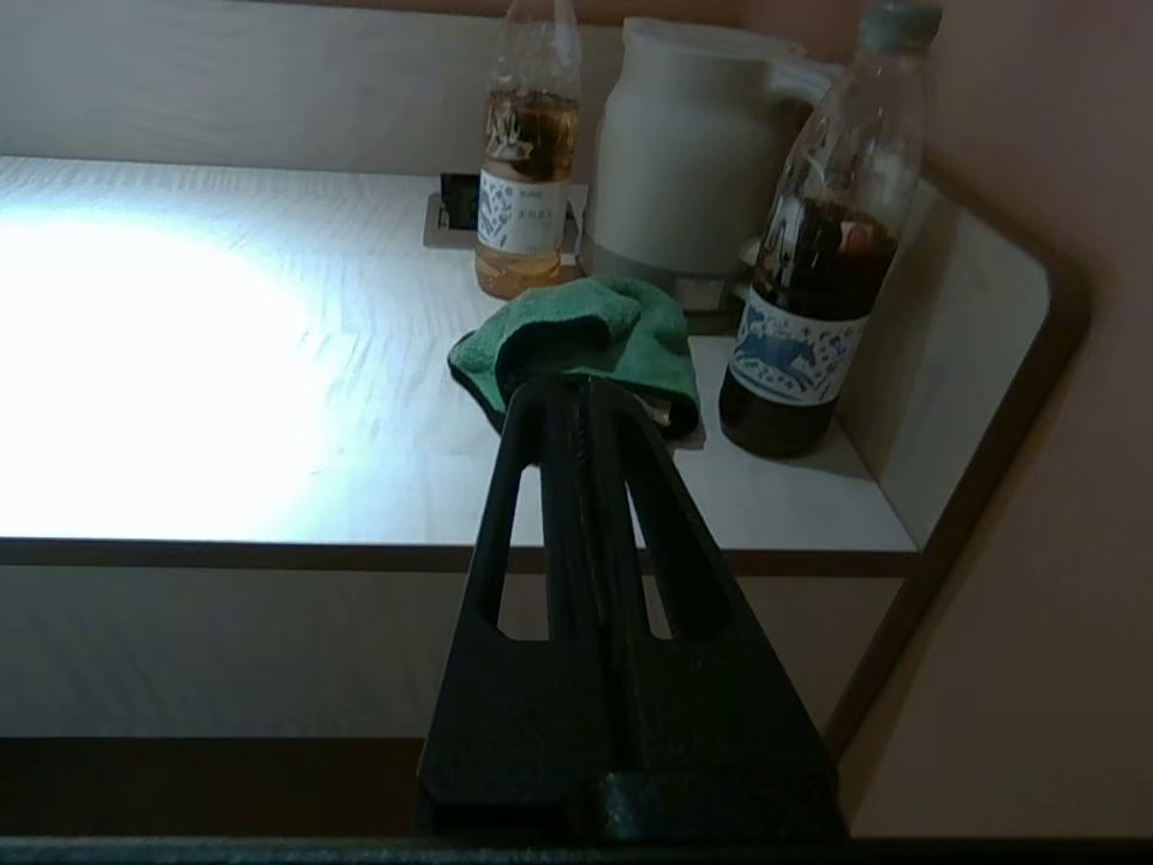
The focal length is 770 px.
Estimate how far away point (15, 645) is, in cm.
39.8
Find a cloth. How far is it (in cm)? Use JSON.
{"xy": [598, 326], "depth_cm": 43.2}
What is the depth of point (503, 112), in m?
0.508
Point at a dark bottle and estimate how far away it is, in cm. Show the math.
Position in the image: (855, 157)
Edges: (774, 208), (896, 245)
Span in pixels = sqrt((896 - 774)^2 + (245 - 208)^2) = 127 px
Actual span: about 6.1 cm
Distance from the camera = focal length * actual span / span in pixels = 770 * 6.1 / 127 = 37.0 cm
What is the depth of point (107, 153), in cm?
73.6
